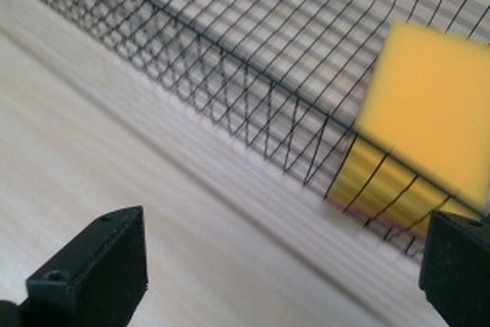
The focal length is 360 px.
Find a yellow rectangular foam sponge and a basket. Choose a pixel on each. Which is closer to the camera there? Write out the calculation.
Yellow rectangular foam sponge: at (434, 109), depth: about 17.5 cm
Basket: at (290, 50), depth: about 23.7 cm
Compare the depths: 17.5 < 23.7
Answer: yellow rectangular foam sponge
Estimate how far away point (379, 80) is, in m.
0.182
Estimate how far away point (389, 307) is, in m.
0.184
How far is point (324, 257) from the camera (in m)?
0.193
